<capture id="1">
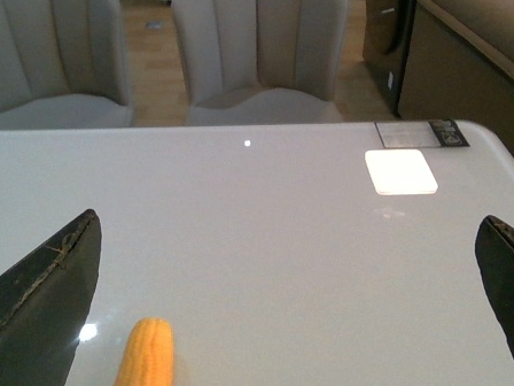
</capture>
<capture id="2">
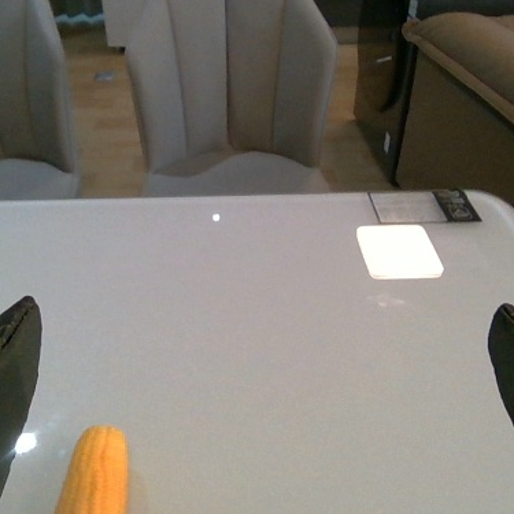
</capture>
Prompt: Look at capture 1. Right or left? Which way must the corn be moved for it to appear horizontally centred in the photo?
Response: Right.

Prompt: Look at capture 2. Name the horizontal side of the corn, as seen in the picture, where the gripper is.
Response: Right.

